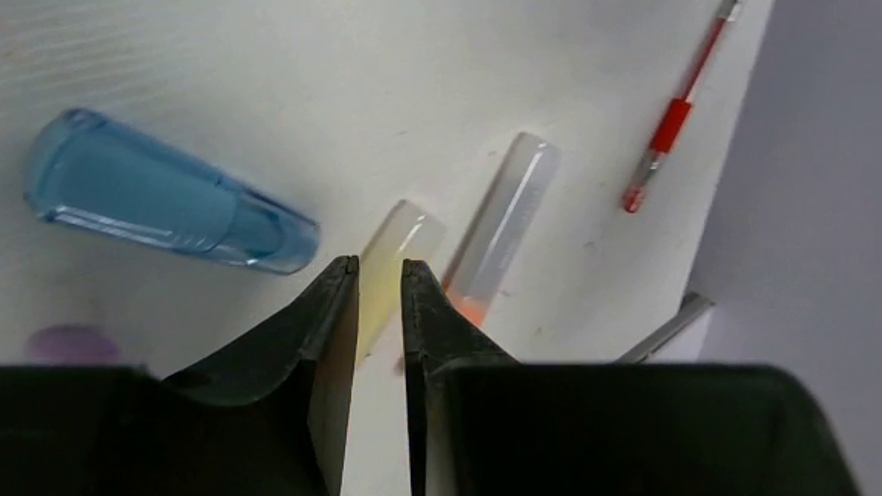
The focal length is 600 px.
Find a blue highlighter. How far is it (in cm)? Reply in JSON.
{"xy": [169, 190], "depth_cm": 15.1}
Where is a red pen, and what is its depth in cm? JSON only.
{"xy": [688, 93], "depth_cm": 32.2}
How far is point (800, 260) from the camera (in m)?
0.439
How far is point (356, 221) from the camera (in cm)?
21.1
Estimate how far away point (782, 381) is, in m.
0.035
